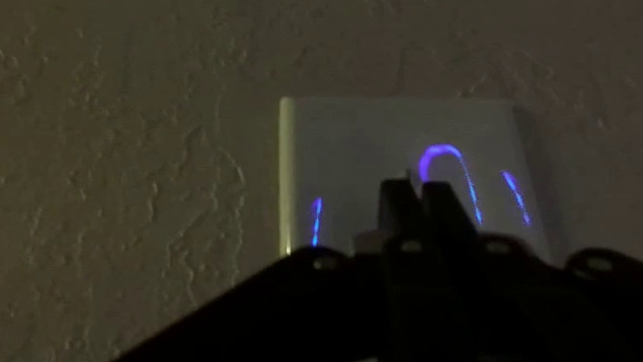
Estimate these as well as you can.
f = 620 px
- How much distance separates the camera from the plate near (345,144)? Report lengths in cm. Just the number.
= 20.6
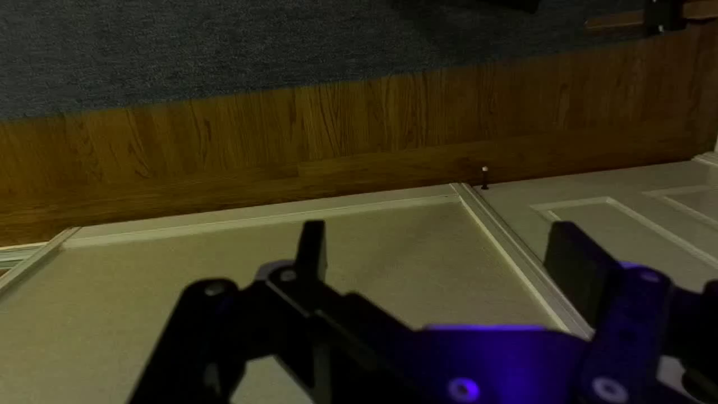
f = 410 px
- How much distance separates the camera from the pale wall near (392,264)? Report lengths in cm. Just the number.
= 101.3
